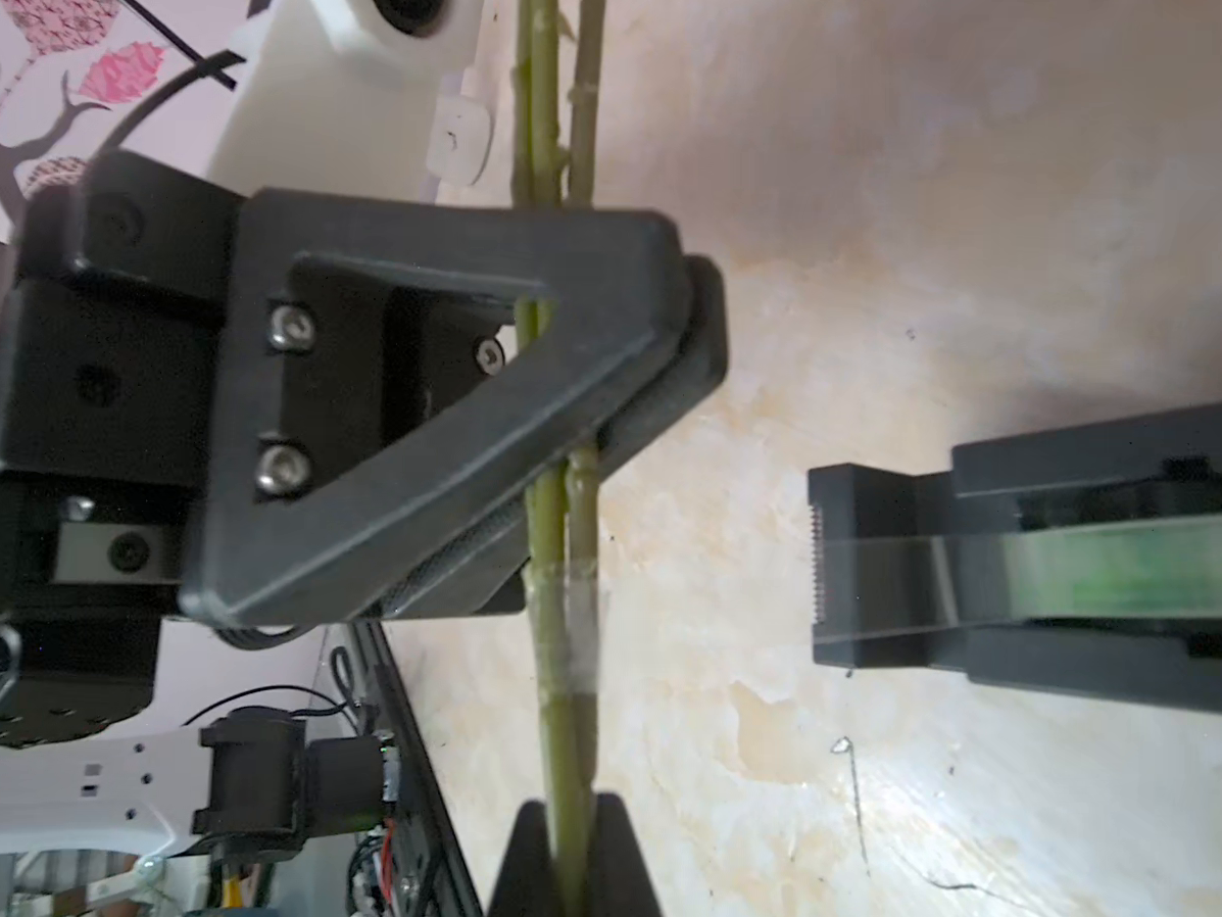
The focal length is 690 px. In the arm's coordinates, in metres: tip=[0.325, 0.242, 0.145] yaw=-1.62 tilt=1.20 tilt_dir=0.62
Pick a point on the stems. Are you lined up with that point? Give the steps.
Stems: at (561, 536)
Where the gripper would land if lowered vertically: (1060, 799)
Gap right in the image ≈ 0.013 m, ignoring height (the point only appears left of the landing spot because of the viewpoint)
Gap up in the image ≈ 0.036 m
Image right, in the arm's axes = (cos(yaw), sin(yaw)) = (cos(-1.62), sin(-1.62)) = (-0.049, -0.999)
Image up, in the arm's axes = (-sin(yaw), cos(yaw)) = (0.999, -0.049)
Move = gap right × image right + gap up × image up = 0.013 × (-0.049, -0.999) + 0.036 × (0.999, -0.049) = (0.035, -0.015) m
New position = tip + move = (0.325, 0.242) + (0.035, -0.015) = (0.360, 0.227) m
Distance to move = √(0.035² + (-0.015)²) = 0.038 m
Lined up (within 0.02 m)? 0.038 ≥ 0.02, so no
